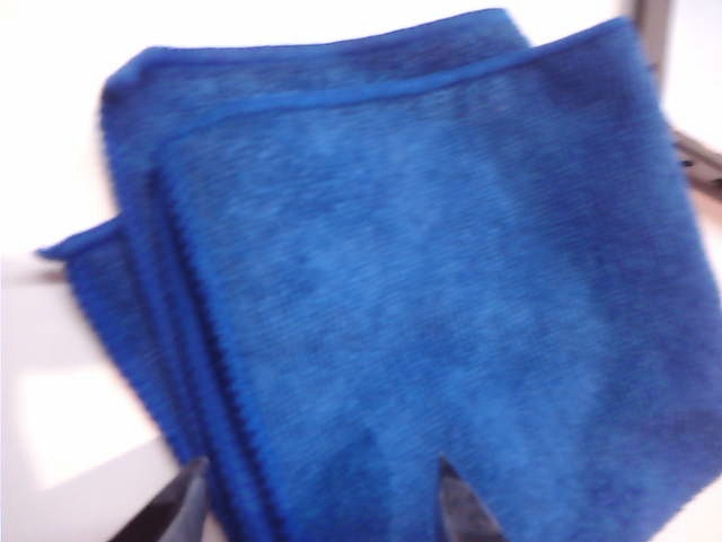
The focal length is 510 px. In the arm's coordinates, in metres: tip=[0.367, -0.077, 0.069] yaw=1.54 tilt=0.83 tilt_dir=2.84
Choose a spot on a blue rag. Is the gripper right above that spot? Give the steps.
Blue rag: pixel (420, 265)
Going straight down, the gripper lands at: (302, 468)
Gap right in the picture ≈ 0.028 m
Gap up in the picture ≈ 0.050 m
Picture right, in the arm's axes = (cos(yaw), sin(yaw)) = (cos(1.54), sin(1.54)) = (0.031, 1.000)
Picture up, in the arm's axes = (-sin(yaw), cos(yaw)) = (-1.000, 0.031)
Move = gap right * picture right + gap up * picture up = 0.028 * (0.031, 1.000) + 0.050 * (-1.000, 0.031) = (-0.049, 0.030) m
Goal = tip + move = (0.367, -0.077) + (-0.049, 0.030) = (0.318, -0.047) m
Distance to move = sqrt((-0.049)^2 + 0.030^2) = 0.057 m
Lined up (within 0.02 m)? 0.057 >= 0.02, so no
